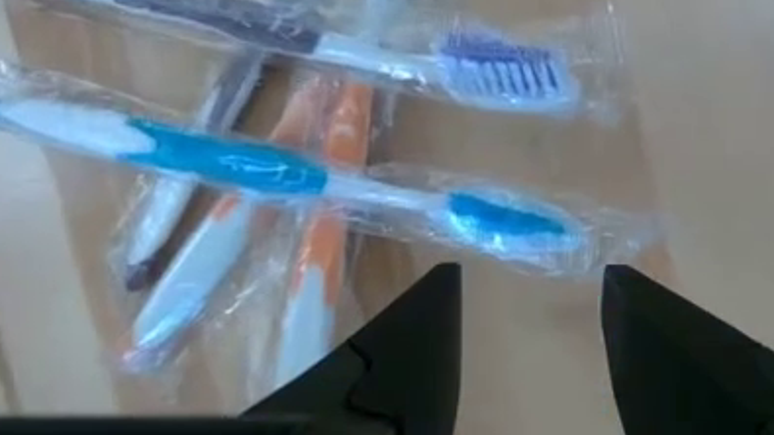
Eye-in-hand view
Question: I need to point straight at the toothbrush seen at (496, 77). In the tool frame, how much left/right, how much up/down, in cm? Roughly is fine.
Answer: left by 1; up by 3

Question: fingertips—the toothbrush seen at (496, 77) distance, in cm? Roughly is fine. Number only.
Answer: 5

